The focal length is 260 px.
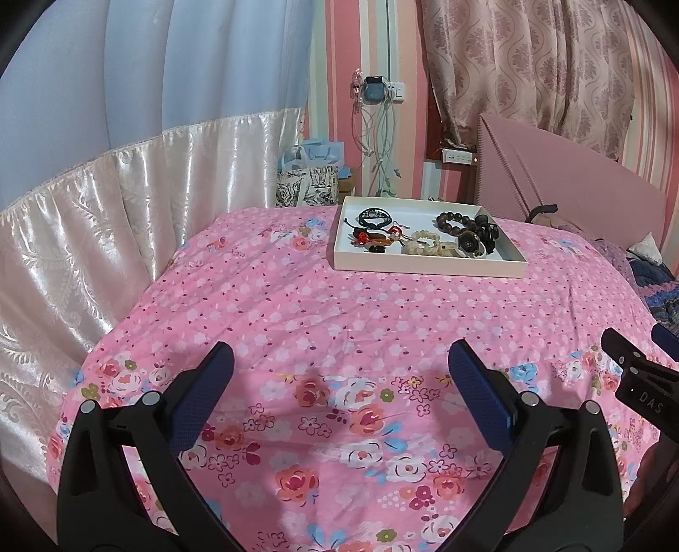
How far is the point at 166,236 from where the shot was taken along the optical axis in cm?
41.4

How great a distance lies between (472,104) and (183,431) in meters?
1.325

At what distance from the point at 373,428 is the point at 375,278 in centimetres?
22.7

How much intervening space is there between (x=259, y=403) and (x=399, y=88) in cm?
118.2

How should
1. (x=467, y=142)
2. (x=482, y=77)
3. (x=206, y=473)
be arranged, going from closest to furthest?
(x=206, y=473), (x=482, y=77), (x=467, y=142)

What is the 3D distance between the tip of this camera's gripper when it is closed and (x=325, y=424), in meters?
0.129

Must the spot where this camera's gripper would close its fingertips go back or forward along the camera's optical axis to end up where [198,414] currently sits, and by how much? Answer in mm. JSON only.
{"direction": "back", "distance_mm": 59}

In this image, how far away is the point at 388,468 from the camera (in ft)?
0.549

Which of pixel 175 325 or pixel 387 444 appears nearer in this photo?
pixel 387 444

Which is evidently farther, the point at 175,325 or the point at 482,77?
the point at 482,77

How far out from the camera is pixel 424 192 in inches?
46.56

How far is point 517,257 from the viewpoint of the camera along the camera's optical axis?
1.277 ft

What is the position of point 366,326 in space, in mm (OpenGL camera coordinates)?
(32, -66, -309)

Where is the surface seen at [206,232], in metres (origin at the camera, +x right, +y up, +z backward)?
(-0.282, 0.082, -0.502)

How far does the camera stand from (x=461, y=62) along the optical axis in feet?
2.520

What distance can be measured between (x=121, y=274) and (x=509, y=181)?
133.5 centimetres

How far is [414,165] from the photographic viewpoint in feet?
3.650

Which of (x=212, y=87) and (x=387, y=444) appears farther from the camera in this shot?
(x=212, y=87)

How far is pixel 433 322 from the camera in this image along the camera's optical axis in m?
0.310

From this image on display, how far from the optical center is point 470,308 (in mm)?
326

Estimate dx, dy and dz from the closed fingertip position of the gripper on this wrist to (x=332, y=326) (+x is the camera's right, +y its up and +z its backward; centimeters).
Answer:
(-0.8, -3.1, -17.8)

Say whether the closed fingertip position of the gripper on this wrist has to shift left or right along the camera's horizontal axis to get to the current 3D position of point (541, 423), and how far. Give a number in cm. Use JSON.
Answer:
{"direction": "right", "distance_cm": 5.9}

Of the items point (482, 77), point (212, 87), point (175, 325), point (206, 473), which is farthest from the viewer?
point (482, 77)

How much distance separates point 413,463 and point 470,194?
1222 mm

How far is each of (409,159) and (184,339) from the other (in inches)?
44.70

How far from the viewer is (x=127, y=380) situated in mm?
213

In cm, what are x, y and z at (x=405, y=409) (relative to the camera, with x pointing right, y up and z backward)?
(6.1, -12.9, -21.5)
